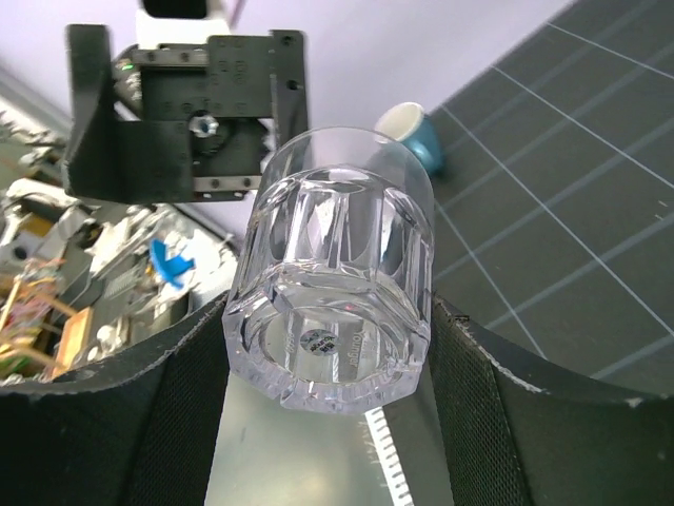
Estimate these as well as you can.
range to point (501, 194) - 576 mm
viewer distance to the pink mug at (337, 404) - Not found
sensor-to-tumbler at (337, 264) distance - 123 mm
depth to point (615, 329) - 409 mm
